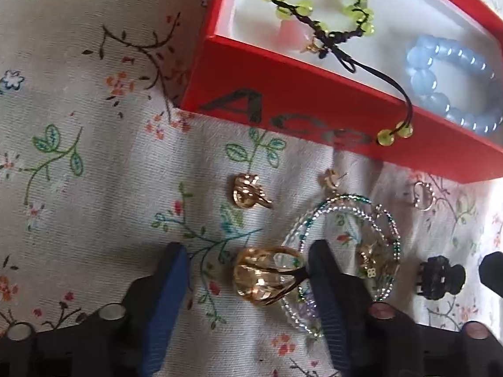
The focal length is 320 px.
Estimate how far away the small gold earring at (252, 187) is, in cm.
13.0
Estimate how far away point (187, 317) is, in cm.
11.0
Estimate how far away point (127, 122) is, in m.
0.114
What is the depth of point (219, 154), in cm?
12.8
